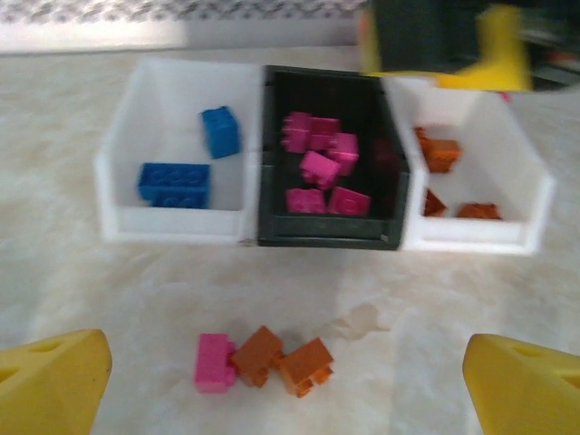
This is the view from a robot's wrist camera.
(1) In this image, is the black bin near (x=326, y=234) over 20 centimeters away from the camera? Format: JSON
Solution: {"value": true}
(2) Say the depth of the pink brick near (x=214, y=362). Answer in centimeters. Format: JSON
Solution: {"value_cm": 22.8}
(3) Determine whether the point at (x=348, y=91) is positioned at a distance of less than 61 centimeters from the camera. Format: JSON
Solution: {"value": true}
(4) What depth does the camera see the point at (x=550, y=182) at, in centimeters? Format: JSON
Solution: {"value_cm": 29.1}
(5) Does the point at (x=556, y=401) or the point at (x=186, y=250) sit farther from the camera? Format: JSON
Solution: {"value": "point at (x=186, y=250)"}
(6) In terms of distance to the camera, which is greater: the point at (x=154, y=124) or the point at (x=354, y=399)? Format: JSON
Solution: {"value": "point at (x=154, y=124)"}
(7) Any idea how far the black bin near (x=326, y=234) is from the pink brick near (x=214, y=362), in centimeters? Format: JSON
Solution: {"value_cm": 13.0}
